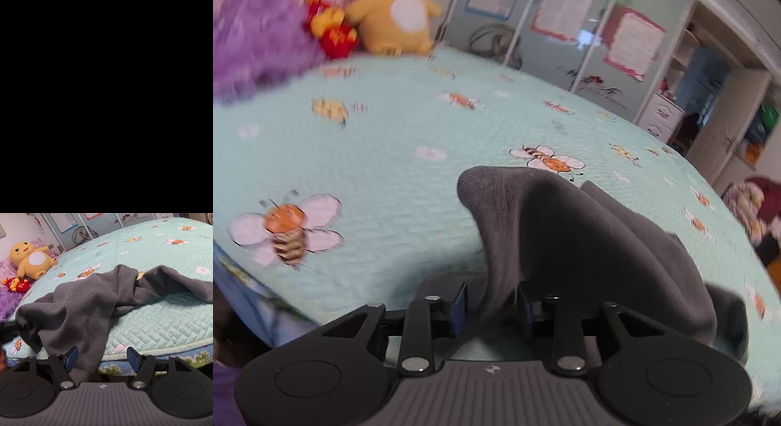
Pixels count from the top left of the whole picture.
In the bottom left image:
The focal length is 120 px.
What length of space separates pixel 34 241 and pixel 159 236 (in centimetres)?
173.1

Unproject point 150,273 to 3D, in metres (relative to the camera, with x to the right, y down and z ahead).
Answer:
(0.101, -0.105, 0.256)

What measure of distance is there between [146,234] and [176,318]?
2.571ft

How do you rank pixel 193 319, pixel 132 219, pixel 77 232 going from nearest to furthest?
pixel 193 319, pixel 132 219, pixel 77 232

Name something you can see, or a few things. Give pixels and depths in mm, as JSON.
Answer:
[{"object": "yellow plush toy", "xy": [31, 260], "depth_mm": 1064}, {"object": "small red plush", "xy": [16, 284], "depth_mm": 951}, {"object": "dark grey sweatshirt", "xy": [86, 305], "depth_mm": 223}]

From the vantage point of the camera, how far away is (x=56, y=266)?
1118 millimetres

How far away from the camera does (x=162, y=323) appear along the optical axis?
22.6 centimetres

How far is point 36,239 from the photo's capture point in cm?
137.6

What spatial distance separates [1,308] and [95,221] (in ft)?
7.064

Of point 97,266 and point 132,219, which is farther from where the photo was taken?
point 132,219

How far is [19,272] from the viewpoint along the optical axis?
3.352ft

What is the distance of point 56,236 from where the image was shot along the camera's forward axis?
201.8 centimetres

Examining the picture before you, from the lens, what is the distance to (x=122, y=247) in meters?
0.656

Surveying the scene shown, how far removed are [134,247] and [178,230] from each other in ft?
1.353

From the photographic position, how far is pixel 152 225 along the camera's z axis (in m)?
0.873

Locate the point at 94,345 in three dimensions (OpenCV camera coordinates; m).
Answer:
(-0.024, 0.049, 0.232)

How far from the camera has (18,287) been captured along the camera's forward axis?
953mm

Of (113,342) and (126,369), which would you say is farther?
(113,342)
